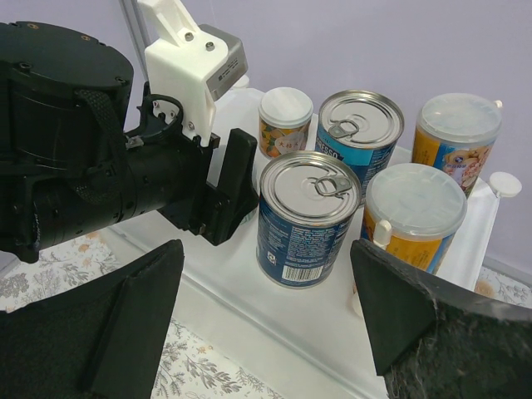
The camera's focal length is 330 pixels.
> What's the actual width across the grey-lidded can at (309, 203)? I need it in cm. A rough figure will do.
8 cm.
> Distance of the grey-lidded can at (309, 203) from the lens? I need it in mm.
266 mm.
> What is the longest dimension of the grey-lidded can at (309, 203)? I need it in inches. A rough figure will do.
5 in.
